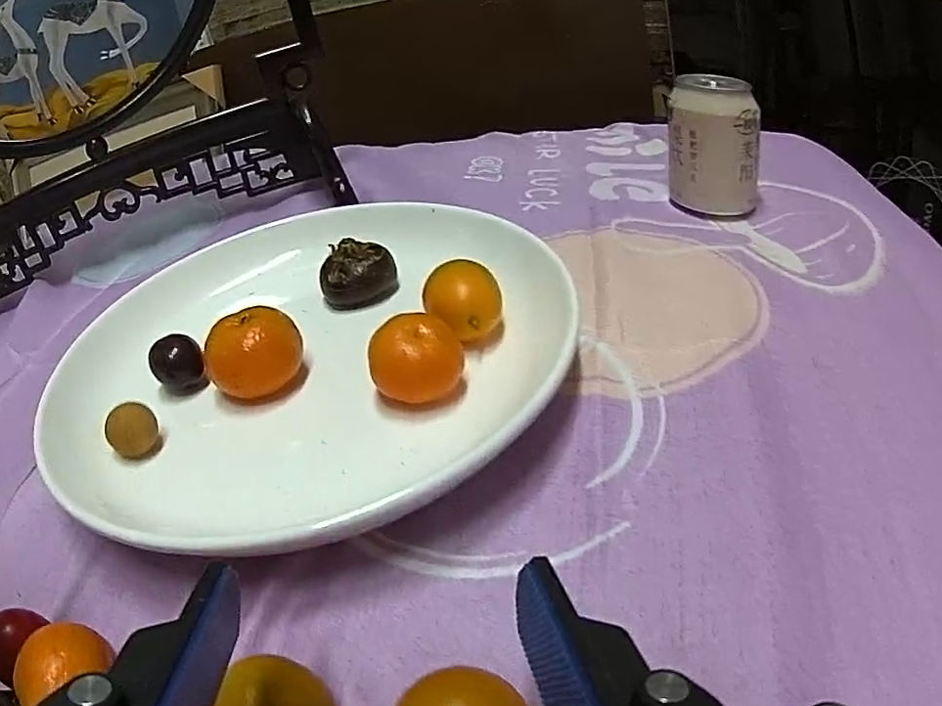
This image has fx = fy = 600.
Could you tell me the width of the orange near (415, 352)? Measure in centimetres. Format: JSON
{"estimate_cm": 3.8}
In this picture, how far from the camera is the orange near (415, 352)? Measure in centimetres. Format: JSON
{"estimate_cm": 23.4}
